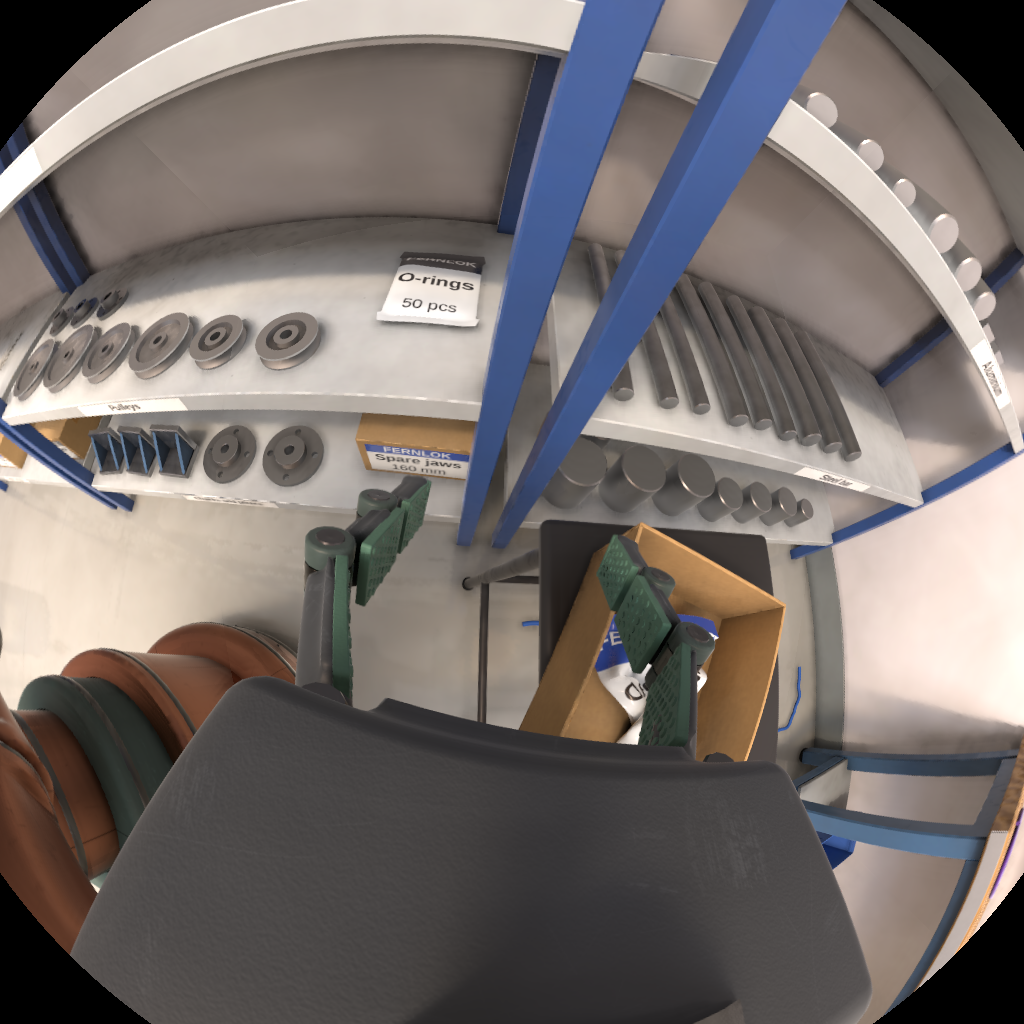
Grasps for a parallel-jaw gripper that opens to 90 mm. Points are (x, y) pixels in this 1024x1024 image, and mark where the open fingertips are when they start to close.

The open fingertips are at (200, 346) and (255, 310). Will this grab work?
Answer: No

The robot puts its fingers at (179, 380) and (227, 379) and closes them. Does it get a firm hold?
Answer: No

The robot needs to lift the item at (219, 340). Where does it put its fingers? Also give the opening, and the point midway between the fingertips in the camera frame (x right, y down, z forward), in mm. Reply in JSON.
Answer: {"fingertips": [[192, 364], [248, 325]], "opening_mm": 90, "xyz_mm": [-373, -214, 346]}

